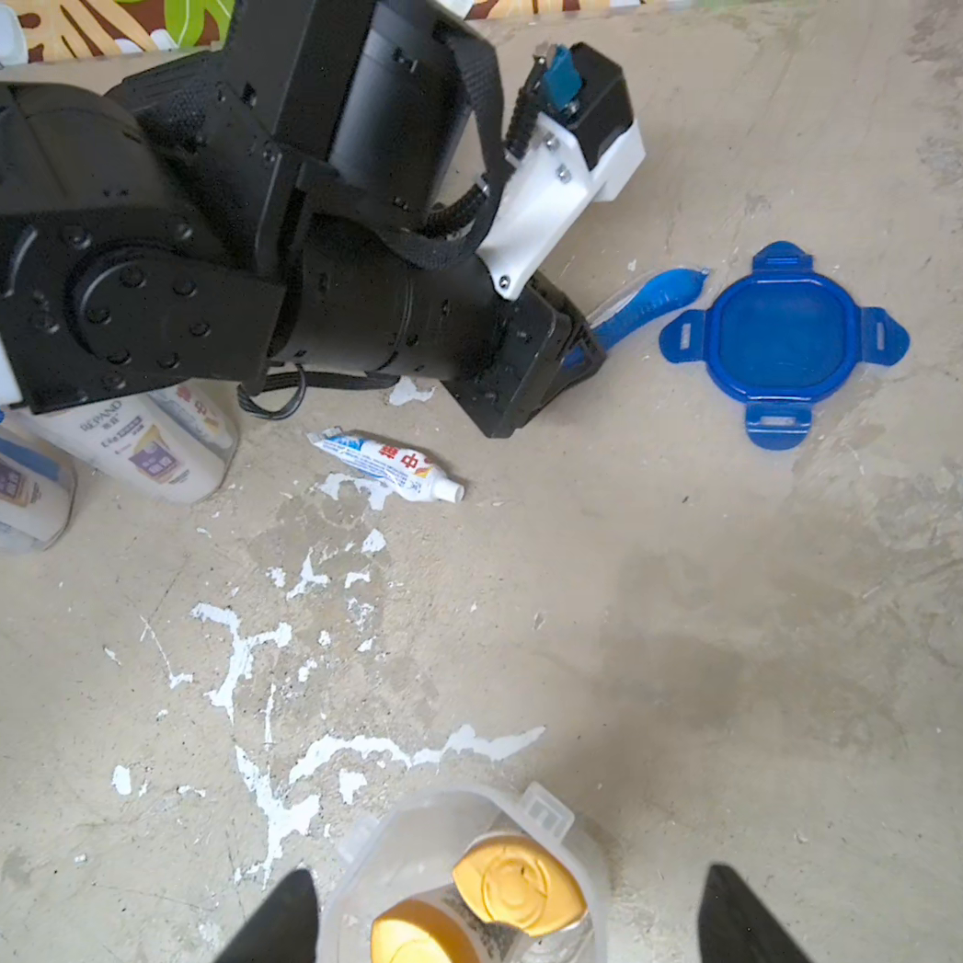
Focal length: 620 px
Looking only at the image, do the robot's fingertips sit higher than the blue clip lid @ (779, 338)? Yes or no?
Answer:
no
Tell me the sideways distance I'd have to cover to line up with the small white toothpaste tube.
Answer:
0.064 metres left
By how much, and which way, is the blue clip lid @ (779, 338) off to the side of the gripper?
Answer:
0.156 metres right
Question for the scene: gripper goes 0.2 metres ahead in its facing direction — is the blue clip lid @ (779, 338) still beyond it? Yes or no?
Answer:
yes
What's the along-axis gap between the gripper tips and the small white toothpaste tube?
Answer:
0.292 metres
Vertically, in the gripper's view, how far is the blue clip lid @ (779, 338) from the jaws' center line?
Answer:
0.030 metres up
